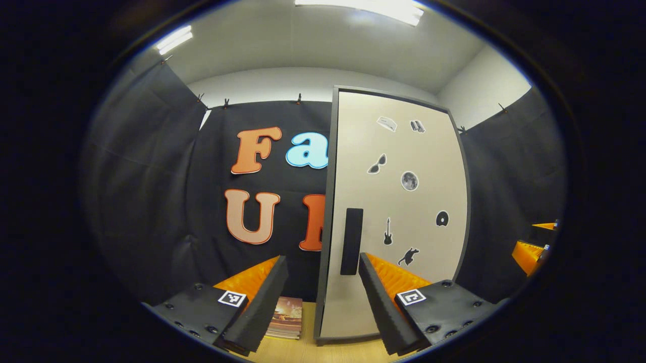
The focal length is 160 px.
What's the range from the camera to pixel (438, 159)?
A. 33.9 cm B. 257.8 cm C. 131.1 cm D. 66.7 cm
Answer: A.
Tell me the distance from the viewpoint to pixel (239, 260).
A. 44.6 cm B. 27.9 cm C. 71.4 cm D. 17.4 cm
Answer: C.
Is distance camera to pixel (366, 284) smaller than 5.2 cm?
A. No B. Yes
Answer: A.
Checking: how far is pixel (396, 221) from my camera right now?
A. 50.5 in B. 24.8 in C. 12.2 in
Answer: C.
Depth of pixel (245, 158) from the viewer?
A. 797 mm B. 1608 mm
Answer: A.
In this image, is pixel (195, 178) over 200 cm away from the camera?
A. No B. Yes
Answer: A.
